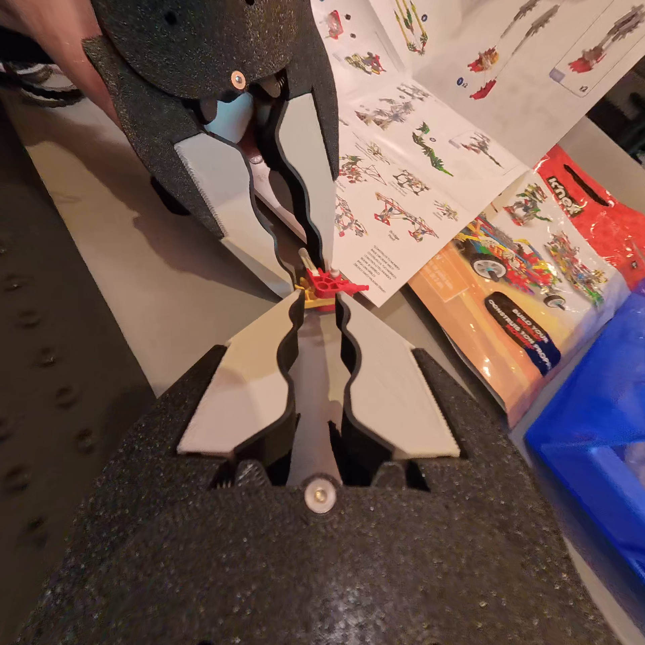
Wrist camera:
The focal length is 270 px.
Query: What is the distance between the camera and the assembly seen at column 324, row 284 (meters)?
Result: around 0.164 meters
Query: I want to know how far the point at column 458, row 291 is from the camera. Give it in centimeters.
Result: around 20.2 centimeters
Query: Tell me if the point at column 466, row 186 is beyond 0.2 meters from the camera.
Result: yep
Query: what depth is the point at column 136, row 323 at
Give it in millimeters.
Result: around 158 millimeters
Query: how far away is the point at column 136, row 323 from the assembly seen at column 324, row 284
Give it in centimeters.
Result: around 11.2 centimeters
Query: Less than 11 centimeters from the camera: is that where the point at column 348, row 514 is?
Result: yep
